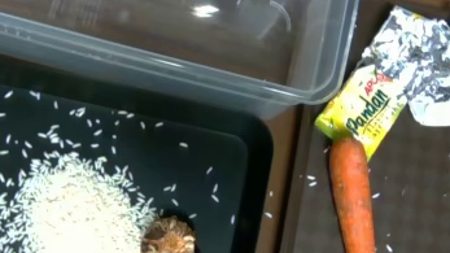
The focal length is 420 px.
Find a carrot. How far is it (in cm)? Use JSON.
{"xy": [348, 158], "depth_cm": 32.1}
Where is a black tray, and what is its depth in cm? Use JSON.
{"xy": [227, 136], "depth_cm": 34.3}
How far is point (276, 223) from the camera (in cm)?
33.6
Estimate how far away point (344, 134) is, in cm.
34.6
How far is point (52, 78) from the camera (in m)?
0.322
